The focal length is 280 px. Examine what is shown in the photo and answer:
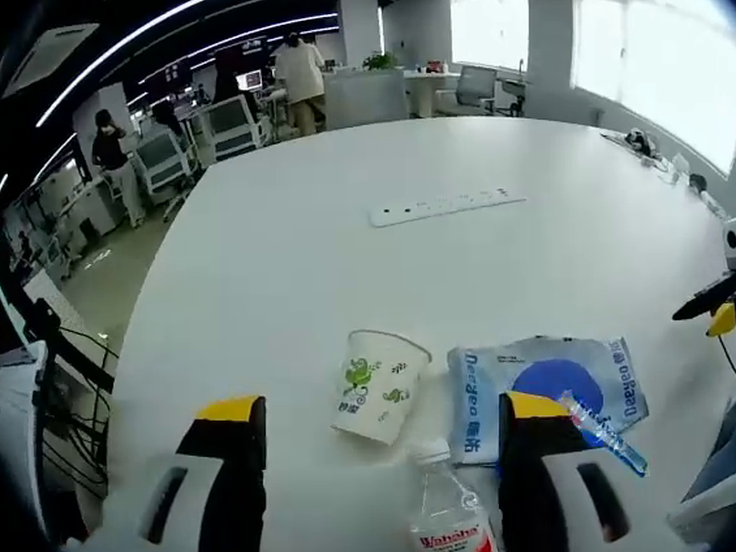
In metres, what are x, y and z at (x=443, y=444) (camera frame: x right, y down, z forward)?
(0.052, 0.121, 0.164)

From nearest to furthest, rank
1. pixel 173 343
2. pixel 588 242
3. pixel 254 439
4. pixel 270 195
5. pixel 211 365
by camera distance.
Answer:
pixel 254 439
pixel 211 365
pixel 173 343
pixel 588 242
pixel 270 195

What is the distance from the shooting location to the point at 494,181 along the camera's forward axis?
49.0cm

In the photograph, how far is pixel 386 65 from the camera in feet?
8.982

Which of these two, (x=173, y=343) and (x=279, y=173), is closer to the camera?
(x=173, y=343)

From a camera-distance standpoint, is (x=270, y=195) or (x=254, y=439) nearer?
(x=254, y=439)

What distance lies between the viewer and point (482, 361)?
225 mm

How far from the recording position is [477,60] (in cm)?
280.6

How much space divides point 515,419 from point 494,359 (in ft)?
0.548

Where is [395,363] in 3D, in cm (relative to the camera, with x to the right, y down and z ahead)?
(2.0, 6.5, 19.5)

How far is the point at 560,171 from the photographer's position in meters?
0.524

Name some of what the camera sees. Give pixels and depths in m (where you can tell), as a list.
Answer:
- bright-blue crinkled wrapper [597, 434]
- large round table [348, 266]: 0.359 m
- long white power strip [448, 207]: 0.432 m
- red-and-white label [455, 530]

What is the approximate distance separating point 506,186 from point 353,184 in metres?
0.304

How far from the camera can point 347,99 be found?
1.296 m

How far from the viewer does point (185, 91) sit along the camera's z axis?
2129 mm

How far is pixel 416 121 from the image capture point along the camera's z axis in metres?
0.833

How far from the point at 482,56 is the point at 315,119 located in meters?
2.578

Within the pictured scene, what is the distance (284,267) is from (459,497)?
0.340 m
